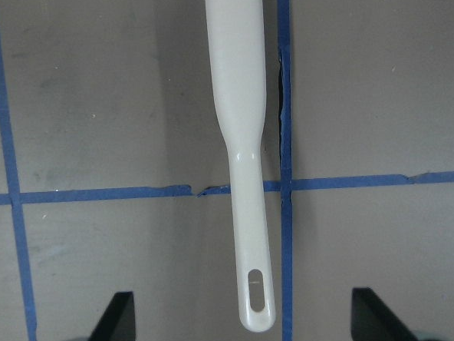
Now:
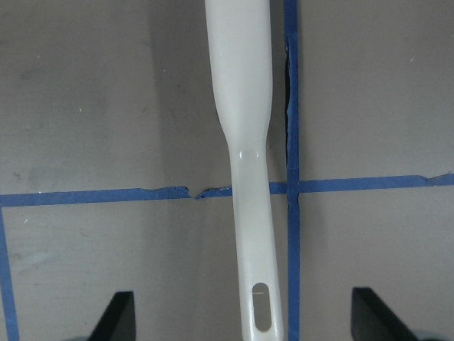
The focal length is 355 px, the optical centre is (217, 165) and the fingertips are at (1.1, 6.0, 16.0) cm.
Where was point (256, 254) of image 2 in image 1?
[251, 244]
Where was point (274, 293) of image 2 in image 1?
[267, 279]
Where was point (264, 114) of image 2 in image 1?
[259, 120]
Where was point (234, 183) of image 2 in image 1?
[232, 182]
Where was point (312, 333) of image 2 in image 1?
[304, 319]
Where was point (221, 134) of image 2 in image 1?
[220, 137]
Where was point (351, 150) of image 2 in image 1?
[339, 152]
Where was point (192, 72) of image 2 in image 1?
[195, 81]
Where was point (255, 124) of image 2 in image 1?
[251, 128]
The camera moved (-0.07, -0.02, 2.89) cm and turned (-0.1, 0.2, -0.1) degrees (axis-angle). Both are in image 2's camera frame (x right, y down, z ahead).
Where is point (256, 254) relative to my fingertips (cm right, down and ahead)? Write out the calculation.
Same point in image 1: (251, 244)
Lens distortion: small, but the point shifts too little to triangulate reliably
Estimated depth: about 21.1 cm
Right of the camera = (x - centre x) * depth / focal length = (256 - 217) * 21.1 / 355 = 2.3 cm
Down from the camera = (y - centre y) * depth / focal length = (254 - 165) * 21.1 / 355 = 5.3 cm
Offset = (right, down, depth) - fingertips = (2.3, 5.3, 21.1) - (1.1, 6.0, 16.0) = (1.2, -0.7, 5.1) cm
Is that point where the fingertips would close? no
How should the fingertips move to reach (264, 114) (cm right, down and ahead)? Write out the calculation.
Same point in image 1: (259, 120)
Lens distortion: small
Without the rotation = (259, 120) rotated by (0.1, -0.2, 0.1) degrees = (258, 119)
Parallax in x = 258 - 264 = -6 px, too small to triangulate
Estimated depth: about 22.2 cm
Right of the camera = (x - centre x) * depth / focal length = (264 - 217) * 22.2 / 355 = 2.9 cm
Down from the camera = (y - centre y) * depth / focal length = (114 - 165) * 22.2 / 355 = -3.2 cm
Offset = (right, down, depth) - fingertips = (2.9, -3.2, 22.2) - (1.1, 6.0, 16.0) = (1.8, -9.2, 6.2) cm
Is that point where the fingertips would close? no
